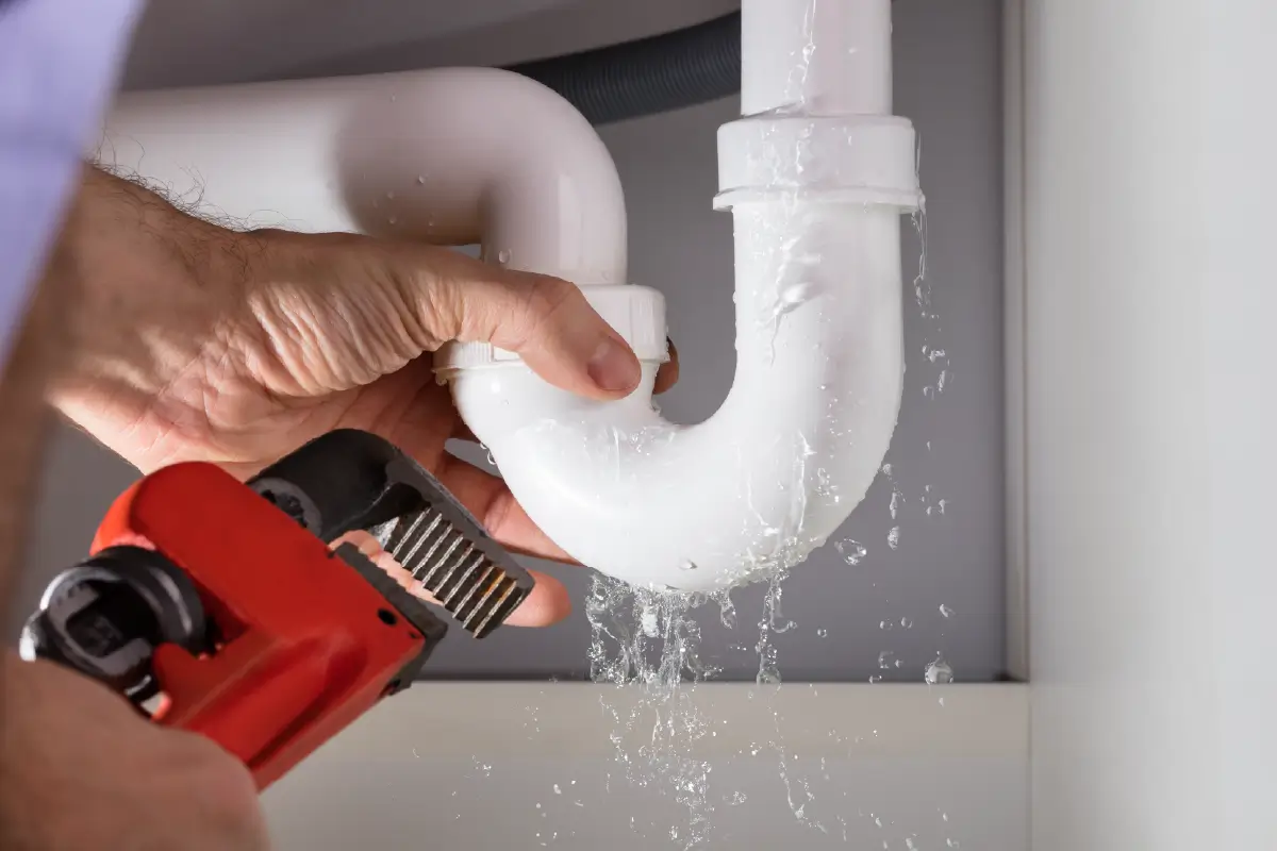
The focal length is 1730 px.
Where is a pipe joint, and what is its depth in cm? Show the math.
Position in the image: (818, 161)
Endpoints: (719, 159), (915, 161)
Span in pixels = sqrt((915 - 719)^2 + (161 - 159)^2) = 196 px
Real span ≈ 5.1 cm
Distance = focal length * real span / span in pixels = 1730 * 5.1 / 196 = 45.0 cm
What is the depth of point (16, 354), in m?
0.260
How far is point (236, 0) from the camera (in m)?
0.609
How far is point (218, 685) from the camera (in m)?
0.361
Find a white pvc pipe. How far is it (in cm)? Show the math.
Position in the image: (392, 161)
Endpoints: (109, 127), (622, 196)
Span in pixels = sqrt((622 - 109)^2 + (196 - 127)^2) = 518 px
Real span ≈ 15.1 cm
Distance = focal length * real span / span in pixels = 1730 * 15.1 / 518 = 50.4 cm
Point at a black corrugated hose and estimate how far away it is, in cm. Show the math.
Position in the image: (647, 72)
Endpoints: (512, 70), (740, 57)
Span in pixels = sqrt((740 - 512)^2 + (70 - 57)^2) = 228 px
Real span ≈ 7.6 cm
Distance = focal length * real span / span in pixels = 1730 * 7.6 / 228 = 57.7 cm
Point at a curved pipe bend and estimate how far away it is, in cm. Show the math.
Position in the image: (751, 437)
Endpoints: (551, 537), (900, 296)
Span in pixels = sqrt((900 - 551)^2 + (537 - 296)^2) = 424 px
Real span ≈ 11.4 cm
Distance = focal length * real span / span in pixels = 1730 * 11.4 / 424 = 46.5 cm
